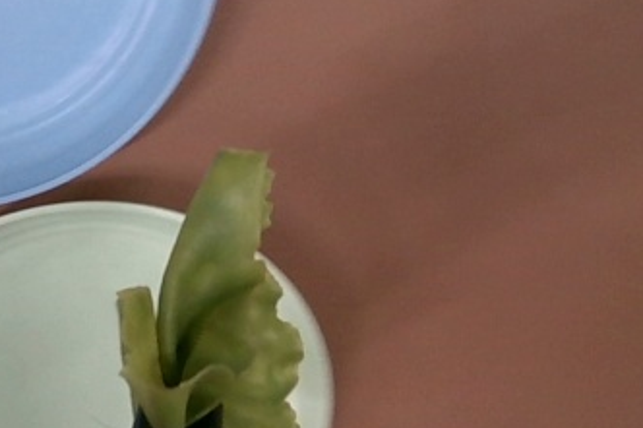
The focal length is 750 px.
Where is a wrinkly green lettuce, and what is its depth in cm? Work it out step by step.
Pixel: (210, 347)
Edges: (122, 344), (297, 330)
Apparent size = √((297 - 122)² + (344 - 330)²) = 176 px
Actual size ≈ 3.7 cm
Distance from the camera = focal length · actual size / apparent size = 750 · 3.7 / 176 = 15.8 cm
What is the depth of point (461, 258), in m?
0.33
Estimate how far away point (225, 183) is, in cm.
15.3
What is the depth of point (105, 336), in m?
0.30
